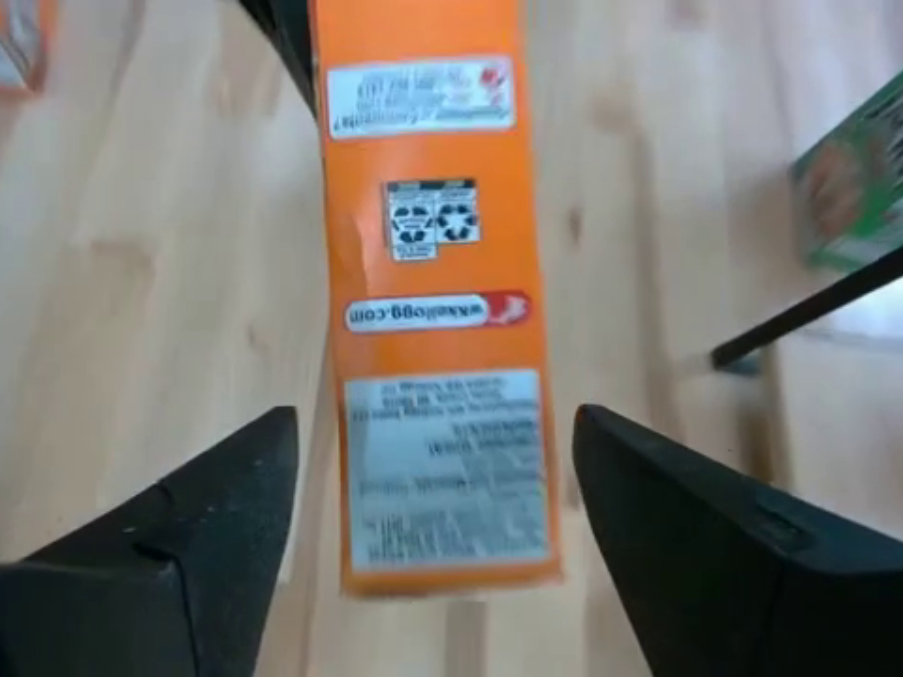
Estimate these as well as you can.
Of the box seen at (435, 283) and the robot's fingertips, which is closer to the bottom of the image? The robot's fingertips.
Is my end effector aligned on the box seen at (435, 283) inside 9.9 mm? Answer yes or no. No.
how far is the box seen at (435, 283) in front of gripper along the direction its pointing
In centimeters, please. 1.6 cm.
